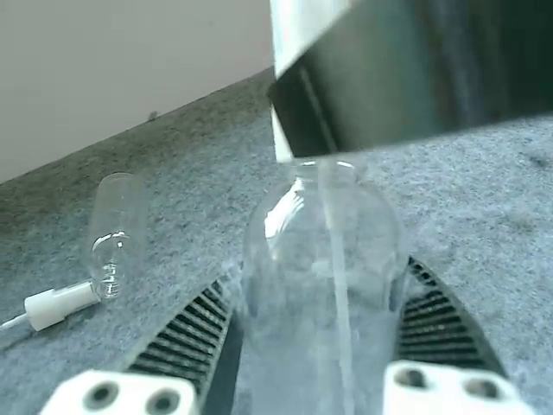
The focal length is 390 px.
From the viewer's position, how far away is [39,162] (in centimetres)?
41.8

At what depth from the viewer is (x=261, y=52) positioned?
54.2cm

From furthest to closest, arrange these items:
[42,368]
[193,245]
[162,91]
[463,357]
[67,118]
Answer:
1. [162,91]
2. [67,118]
3. [193,245]
4. [42,368]
5. [463,357]

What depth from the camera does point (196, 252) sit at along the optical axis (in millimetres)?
294

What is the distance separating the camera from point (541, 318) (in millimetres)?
219

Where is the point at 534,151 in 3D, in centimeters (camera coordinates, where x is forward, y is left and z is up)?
(34.0, -22.5, 4.8)

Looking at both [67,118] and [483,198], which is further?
[67,118]

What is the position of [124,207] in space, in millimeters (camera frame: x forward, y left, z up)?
(348, 134, -1)

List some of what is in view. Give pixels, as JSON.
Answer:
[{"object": "clear bottle", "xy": [320, 233]}, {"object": "dip tube", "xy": [339, 286]}]

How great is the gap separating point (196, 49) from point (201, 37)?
0.016 metres

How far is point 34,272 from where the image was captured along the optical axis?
0.297m

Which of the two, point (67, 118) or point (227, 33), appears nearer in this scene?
point (67, 118)

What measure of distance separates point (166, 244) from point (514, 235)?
252 millimetres

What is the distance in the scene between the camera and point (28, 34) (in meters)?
0.364

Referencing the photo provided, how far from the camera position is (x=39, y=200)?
372 millimetres

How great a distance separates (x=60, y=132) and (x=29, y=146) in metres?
0.032

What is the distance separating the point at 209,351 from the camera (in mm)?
94

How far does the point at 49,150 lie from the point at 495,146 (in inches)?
17.52
